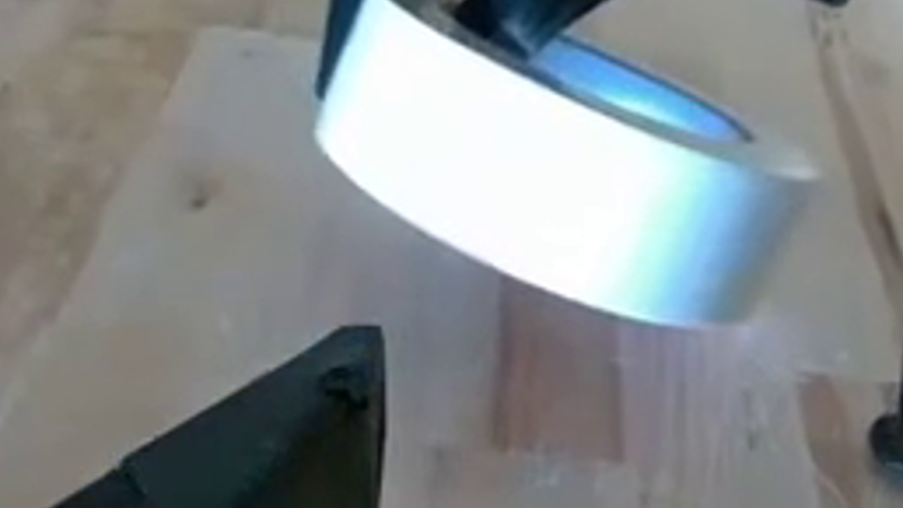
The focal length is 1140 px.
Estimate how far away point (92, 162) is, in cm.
30.5
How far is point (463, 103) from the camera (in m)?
0.220
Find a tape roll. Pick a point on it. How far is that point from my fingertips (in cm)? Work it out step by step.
Where the fingertips would meet: at (662, 379), depth ≈ 11.0 cm
Tape roll: at (554, 159), depth ≈ 21.5 cm
Ahead = object depth - fingertip depth = 21.5 - 11.0 = 10.5 cm
Right of the fingertips ≈ -1.0 cm
Down from the fingertips ≈ -2.3 cm
Total distance = √(ahead² + right² + down²) = √(10.5² + (-1.0)² + (-2.3)²) = 10.8 cm
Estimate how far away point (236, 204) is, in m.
0.302
